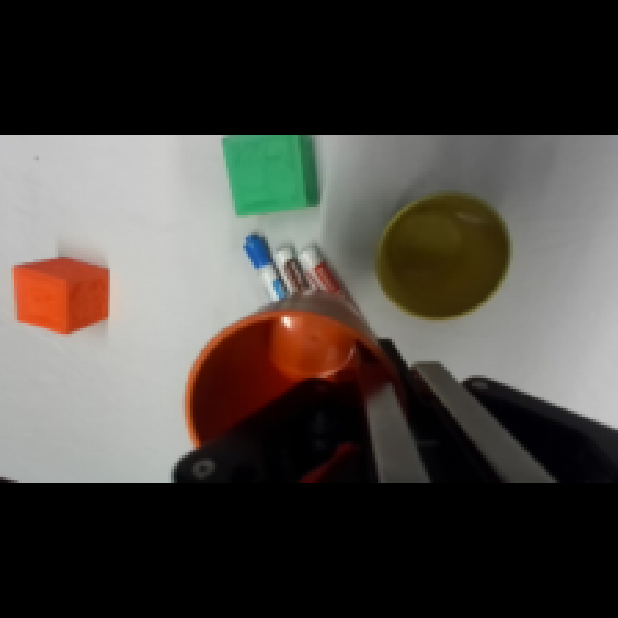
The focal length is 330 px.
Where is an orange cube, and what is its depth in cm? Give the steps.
Pixel: (62, 293)
Endpoints: (62, 260), (62, 332)
Span in the image = 332 - 260 = 72 px
Actual span ~ 7.1 cm
Depth = focal length * actual span / span in the image = 330 * 7.1 / 72 = 32.5 cm
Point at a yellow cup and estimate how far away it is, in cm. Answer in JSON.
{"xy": [442, 255], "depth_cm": 27.6}
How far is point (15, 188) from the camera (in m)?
0.337
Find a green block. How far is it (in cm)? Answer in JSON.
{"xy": [266, 172], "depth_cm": 23.7}
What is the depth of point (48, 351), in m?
0.391
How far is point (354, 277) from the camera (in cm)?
30.0
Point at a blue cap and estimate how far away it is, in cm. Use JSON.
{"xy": [255, 246], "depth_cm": 29.2}
